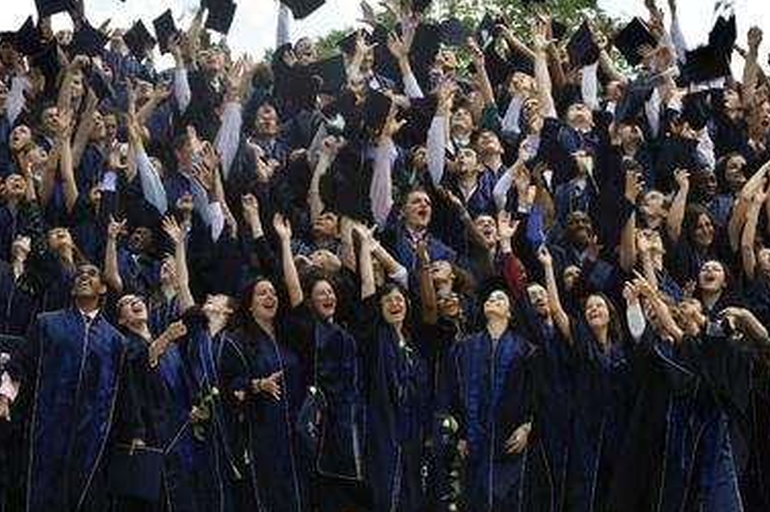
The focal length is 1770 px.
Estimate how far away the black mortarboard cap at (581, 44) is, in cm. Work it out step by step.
Edges: (582, 20), (582, 68)
Actual span ≈ 33.4 cm
Apparent span = 68 - 20 = 48 px
Depth = focal length * actual span / apparent span = 1770 * 33.4 / 48 = 1231.6 cm
